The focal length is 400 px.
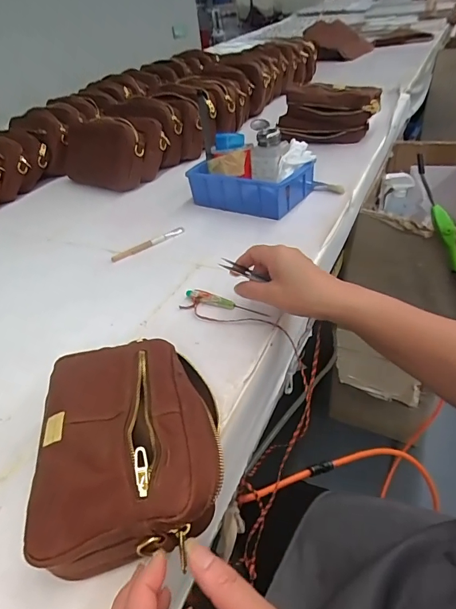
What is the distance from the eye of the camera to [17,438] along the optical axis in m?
0.384

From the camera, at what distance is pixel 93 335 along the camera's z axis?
1.646 feet

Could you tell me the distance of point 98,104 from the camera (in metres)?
1.124

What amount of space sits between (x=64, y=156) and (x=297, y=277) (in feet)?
2.528

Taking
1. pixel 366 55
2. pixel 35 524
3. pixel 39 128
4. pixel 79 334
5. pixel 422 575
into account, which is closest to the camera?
pixel 35 524

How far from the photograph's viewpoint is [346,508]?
18.76 inches

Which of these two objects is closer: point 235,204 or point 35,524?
point 35,524

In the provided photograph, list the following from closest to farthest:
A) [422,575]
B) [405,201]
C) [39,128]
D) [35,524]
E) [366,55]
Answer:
[35,524], [422,575], [39,128], [405,201], [366,55]

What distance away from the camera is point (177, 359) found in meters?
0.384

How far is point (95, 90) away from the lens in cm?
115.4

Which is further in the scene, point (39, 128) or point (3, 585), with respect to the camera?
point (39, 128)

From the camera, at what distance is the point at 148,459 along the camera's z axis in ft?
0.868

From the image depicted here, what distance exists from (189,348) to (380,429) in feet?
3.014

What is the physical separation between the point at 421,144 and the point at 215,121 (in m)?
0.534

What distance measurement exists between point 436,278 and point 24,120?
102.0cm

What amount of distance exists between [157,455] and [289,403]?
0.354 m

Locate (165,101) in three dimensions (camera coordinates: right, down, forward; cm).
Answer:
(-14.3, -46.1, 91.8)

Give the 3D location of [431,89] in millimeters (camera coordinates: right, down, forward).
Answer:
(933, -988, 1852)

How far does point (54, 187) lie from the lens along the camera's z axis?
92.0cm

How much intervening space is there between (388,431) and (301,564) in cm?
81.3

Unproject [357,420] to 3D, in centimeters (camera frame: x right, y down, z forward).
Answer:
(38.0, 33.8, 118.0)

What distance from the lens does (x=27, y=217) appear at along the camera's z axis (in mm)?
830
